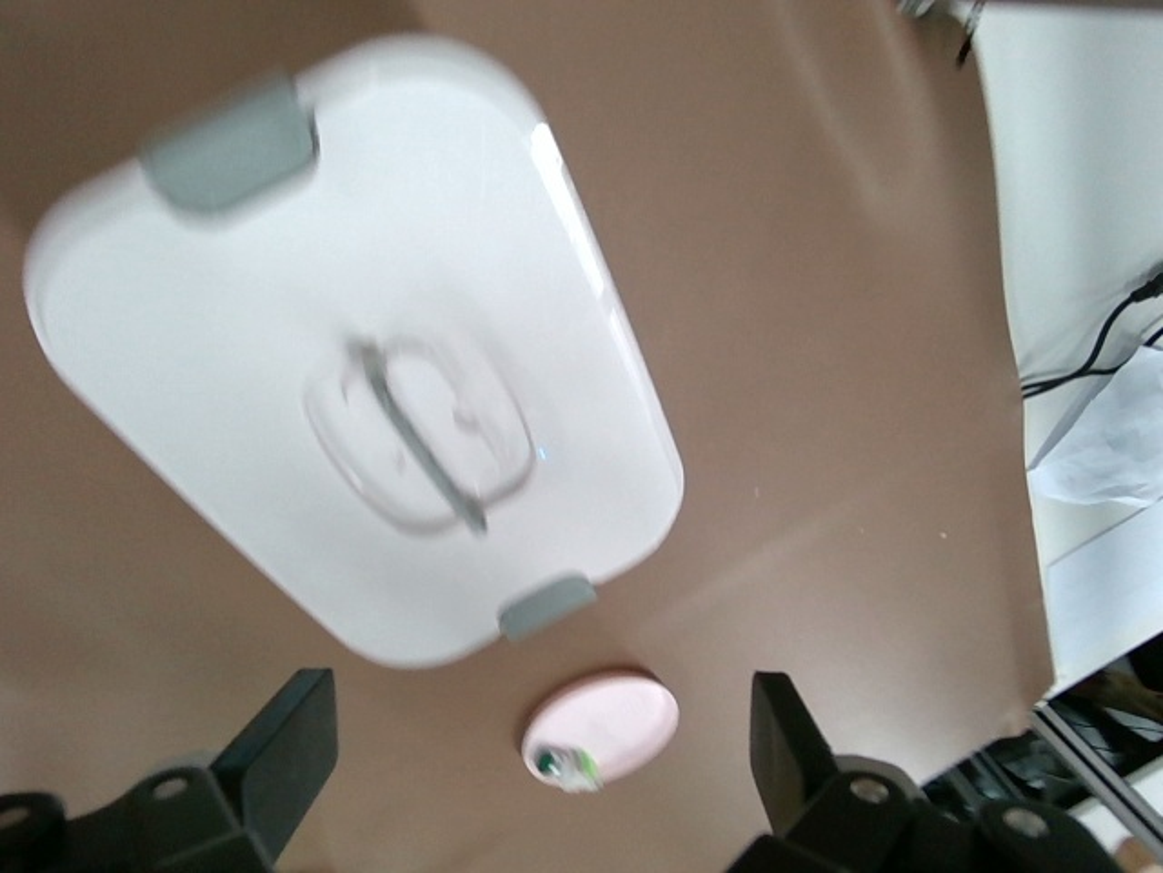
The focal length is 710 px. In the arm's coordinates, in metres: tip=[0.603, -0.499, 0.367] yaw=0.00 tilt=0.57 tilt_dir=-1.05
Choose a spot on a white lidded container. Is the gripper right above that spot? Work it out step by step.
White lidded container: pixel (347, 348)
Where the gripper would land: (424, 341)
Gap right in the image: about -0.035 m
Gap up in the image: about 0.003 m
Image right, in the arm's axes = (cos(yaw), sin(yaw)) = (cos(0.00), sin(0.00)) = (1.000, 0.000)
Image up, in the arm's axes = (-sin(yaw), cos(yaw)) = (0.000, 1.000)
Move = gap right * image right + gap up * image up = -0.035 * (1.000, 0.000) + 0.003 * (0.000, 1.000) = (-0.035, 0.003) m
Goal = tip + move = (0.603, -0.499) + (-0.035, 0.003) = (0.568, -0.496) m
Length of the move = sqrt((-0.035)^2 + 0.003^2) = 0.035 m
Lined up (within 0.02 m)? 0.035 >= 0.02, so no
